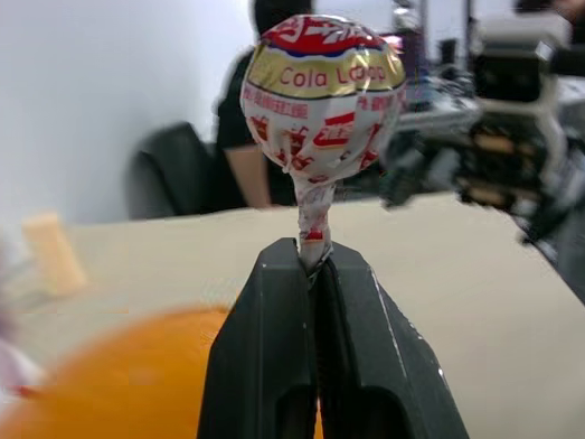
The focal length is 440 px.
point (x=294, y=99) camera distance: 0.084 metres.
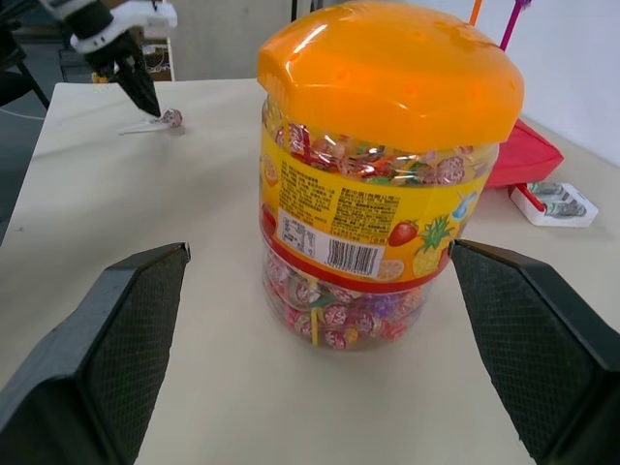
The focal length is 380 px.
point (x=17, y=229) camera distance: 0.360 metres.
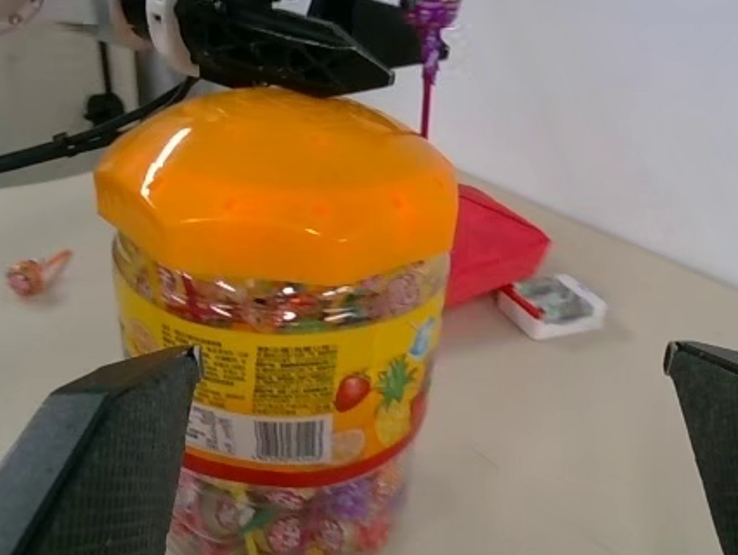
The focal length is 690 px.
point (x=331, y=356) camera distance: 0.259 metres.
